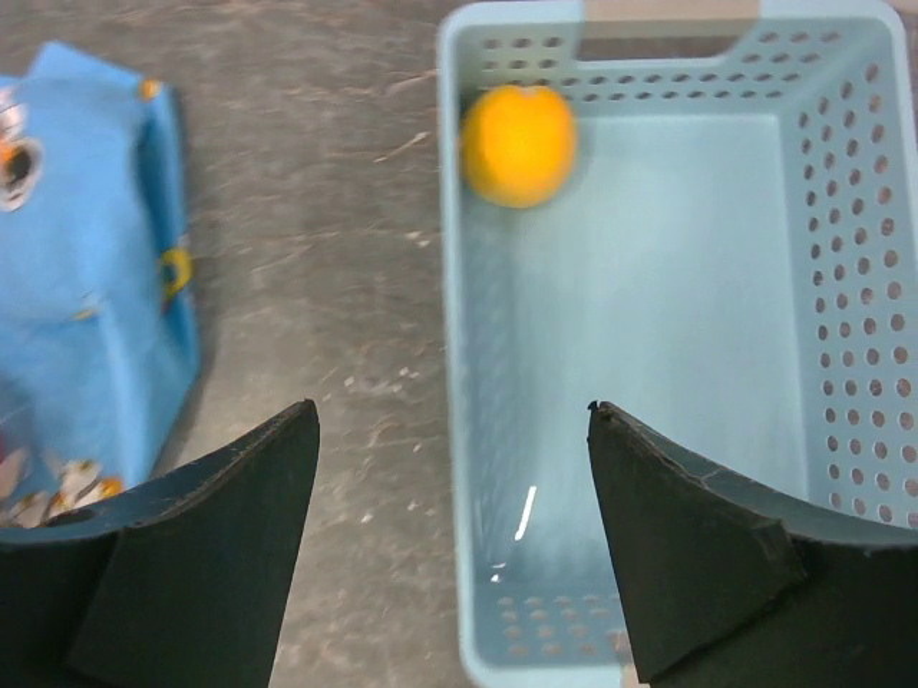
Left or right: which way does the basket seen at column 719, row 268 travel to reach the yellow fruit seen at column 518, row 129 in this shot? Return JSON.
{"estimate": "left"}
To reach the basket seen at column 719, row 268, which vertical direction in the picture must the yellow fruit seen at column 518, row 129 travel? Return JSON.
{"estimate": "down"}
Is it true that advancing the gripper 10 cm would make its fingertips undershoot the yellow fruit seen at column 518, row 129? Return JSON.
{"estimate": true}
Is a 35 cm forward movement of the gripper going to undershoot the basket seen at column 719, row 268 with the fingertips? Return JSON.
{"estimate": false}
